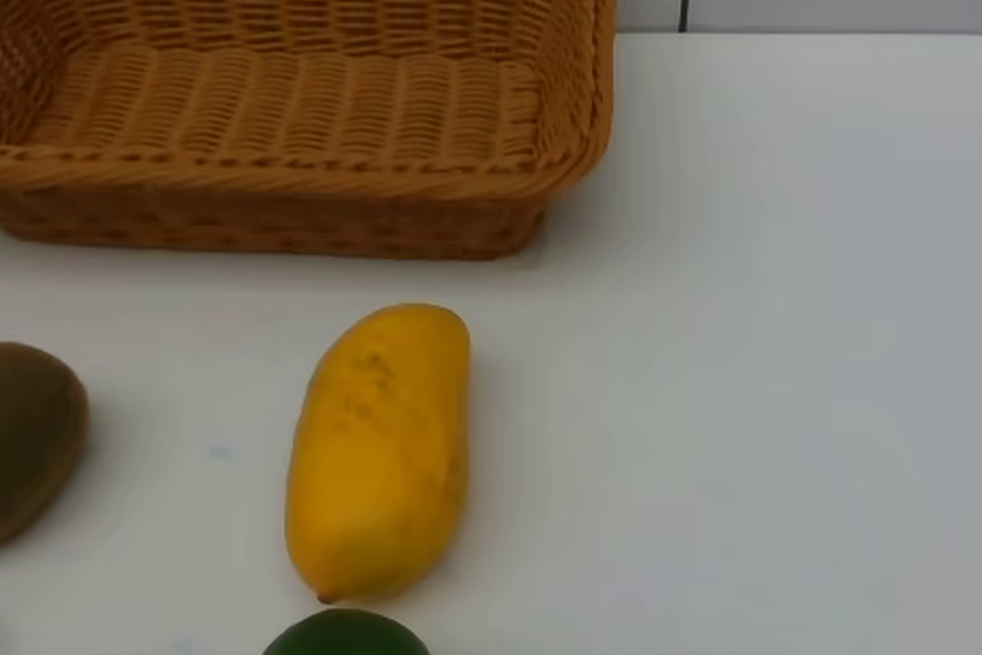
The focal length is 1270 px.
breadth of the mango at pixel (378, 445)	5.8 cm
